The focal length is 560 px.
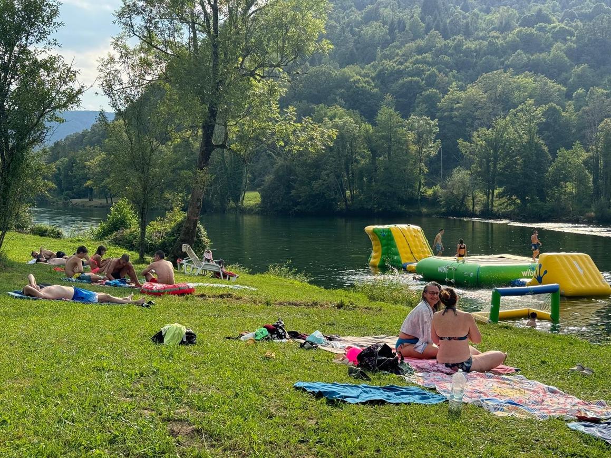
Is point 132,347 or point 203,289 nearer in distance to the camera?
point 132,347

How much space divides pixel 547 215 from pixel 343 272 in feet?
168

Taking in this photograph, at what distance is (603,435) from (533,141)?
264ft

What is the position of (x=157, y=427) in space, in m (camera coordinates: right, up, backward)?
(-1.42, -1.91, -5.43)

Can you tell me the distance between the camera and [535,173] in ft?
252

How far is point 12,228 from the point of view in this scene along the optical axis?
18.3 meters

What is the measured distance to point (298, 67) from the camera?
116 ft

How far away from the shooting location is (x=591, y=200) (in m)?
70.3

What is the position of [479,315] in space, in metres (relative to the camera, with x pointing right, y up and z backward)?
(5.18, -2.57, -16.77)

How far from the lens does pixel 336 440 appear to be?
17.9ft

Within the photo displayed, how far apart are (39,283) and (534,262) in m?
21.3

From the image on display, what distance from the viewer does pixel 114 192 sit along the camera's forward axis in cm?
2528

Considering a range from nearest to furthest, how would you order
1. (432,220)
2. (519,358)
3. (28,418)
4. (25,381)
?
(28,418), (25,381), (519,358), (432,220)

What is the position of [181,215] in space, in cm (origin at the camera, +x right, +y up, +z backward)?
(-688, 73, -3123)

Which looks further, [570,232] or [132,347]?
[570,232]

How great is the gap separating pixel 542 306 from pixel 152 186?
16.2 metres

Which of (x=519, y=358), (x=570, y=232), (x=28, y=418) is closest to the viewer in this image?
(x=28, y=418)

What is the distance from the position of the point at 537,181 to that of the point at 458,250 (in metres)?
53.7

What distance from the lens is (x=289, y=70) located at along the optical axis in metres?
35.4

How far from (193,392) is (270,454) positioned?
153 cm

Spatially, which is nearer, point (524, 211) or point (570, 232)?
point (570, 232)

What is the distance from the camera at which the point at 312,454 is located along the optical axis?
5227 mm

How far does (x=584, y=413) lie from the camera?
21.5 feet
